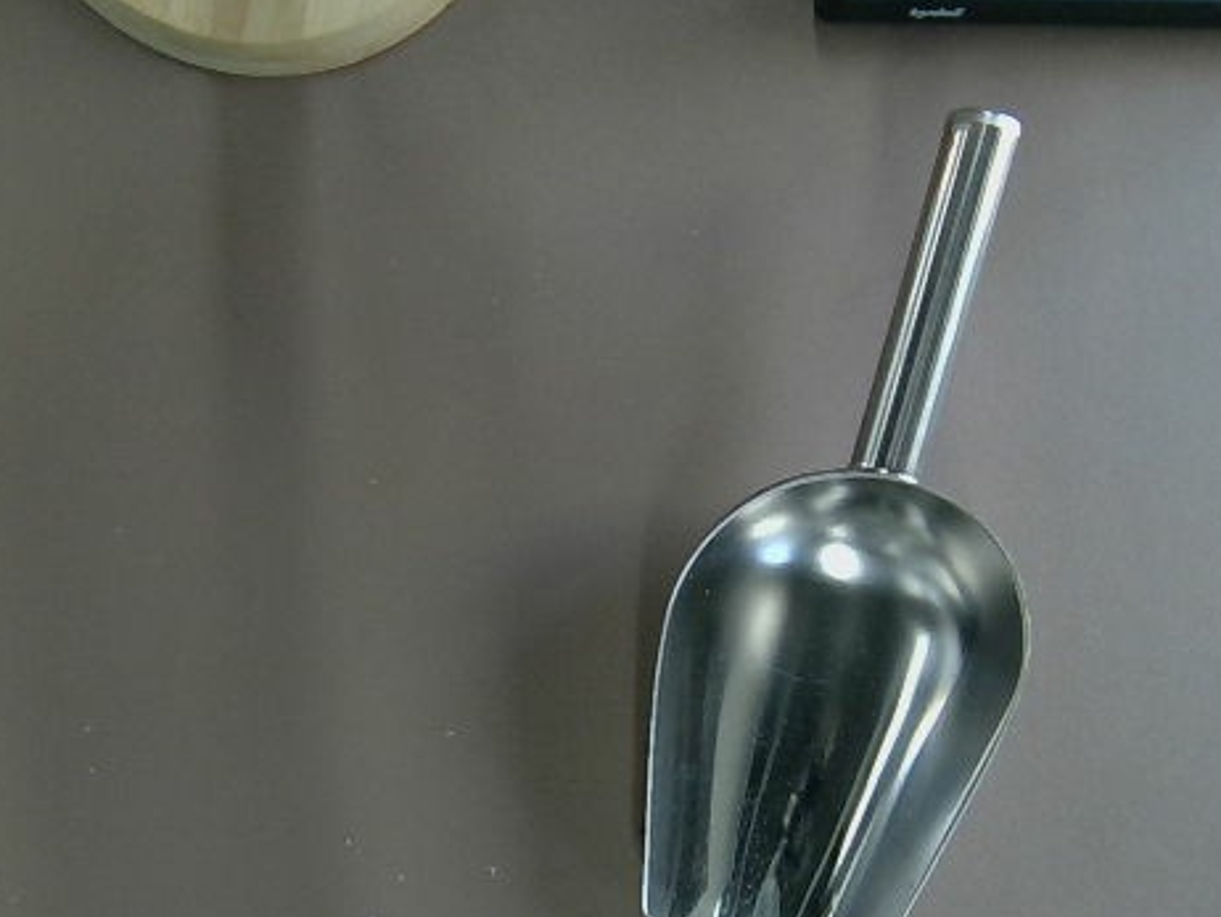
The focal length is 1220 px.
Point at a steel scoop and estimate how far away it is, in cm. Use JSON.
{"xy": [841, 656], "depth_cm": 34.2}
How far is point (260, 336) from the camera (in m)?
0.356
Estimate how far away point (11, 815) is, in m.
0.356
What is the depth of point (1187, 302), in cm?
36.2
